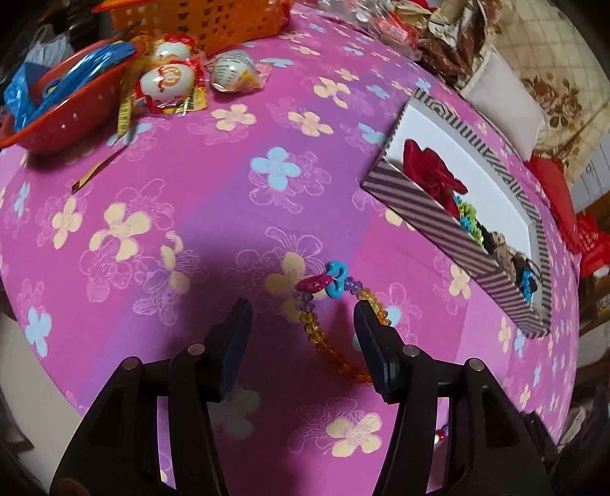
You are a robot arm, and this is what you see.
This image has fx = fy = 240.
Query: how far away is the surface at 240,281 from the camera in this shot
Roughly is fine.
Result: 0.13 metres
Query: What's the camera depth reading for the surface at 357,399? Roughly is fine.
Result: 0.12 metres
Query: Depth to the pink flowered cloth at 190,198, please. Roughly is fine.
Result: 0.14 metres
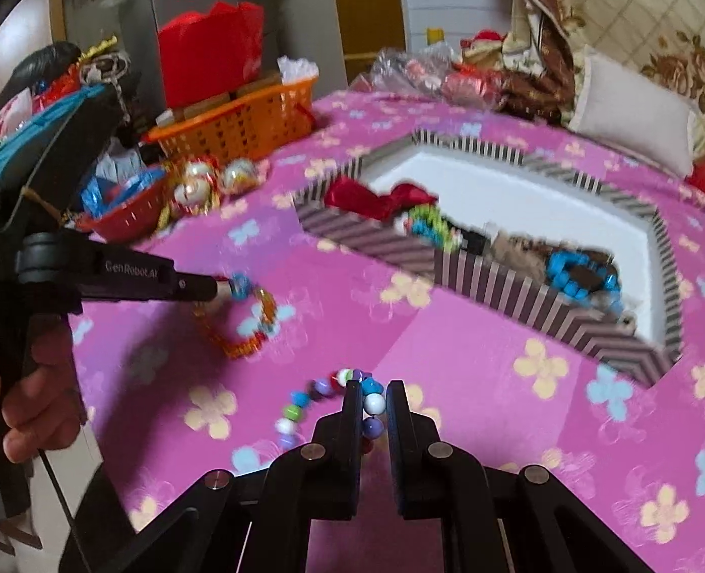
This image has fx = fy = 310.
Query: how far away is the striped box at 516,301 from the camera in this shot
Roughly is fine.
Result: 0.17 metres
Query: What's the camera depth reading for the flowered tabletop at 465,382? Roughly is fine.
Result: 0.16 metres
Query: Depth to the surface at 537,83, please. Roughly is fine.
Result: 0.62 metres
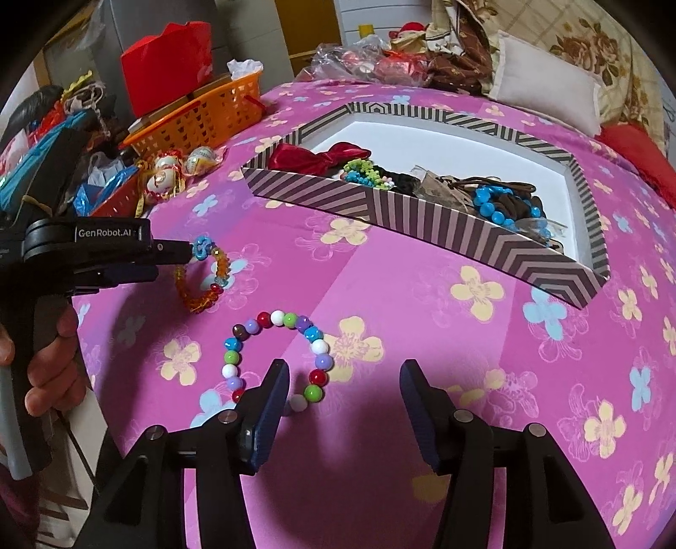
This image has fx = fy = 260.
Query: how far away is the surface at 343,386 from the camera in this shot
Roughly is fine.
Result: 0.13 metres
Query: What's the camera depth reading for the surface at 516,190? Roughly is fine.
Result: 0.16 metres
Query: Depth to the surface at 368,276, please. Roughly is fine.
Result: 0.17 metres
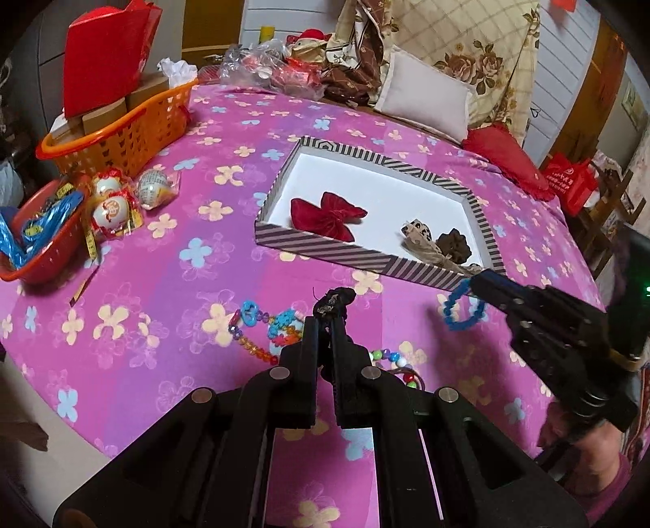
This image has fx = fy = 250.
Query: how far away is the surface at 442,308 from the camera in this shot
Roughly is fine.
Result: 0.27 metres
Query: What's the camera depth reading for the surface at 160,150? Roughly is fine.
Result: 0.36 metres
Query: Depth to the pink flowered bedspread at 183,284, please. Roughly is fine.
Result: 0.23 metres
